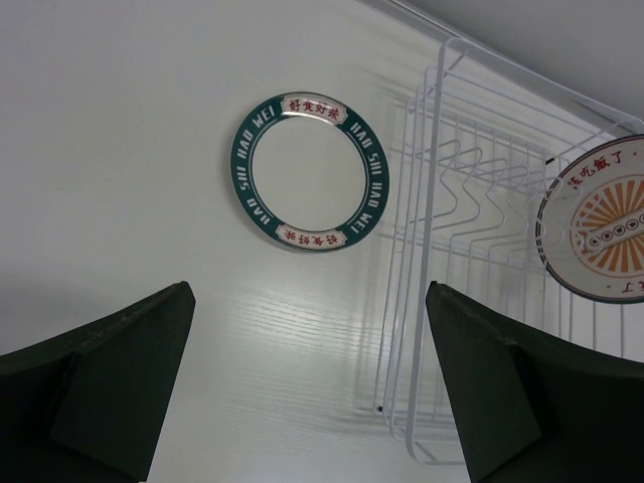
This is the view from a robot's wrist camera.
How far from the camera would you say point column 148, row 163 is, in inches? ~15 inches.
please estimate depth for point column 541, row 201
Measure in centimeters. ~52 centimeters.
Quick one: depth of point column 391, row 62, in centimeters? ~50 centimeters.
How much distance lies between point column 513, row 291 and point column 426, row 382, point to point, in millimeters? ~177 millimeters.
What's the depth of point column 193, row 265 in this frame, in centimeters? ~38 centimeters.
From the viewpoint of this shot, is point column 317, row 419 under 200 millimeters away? No.
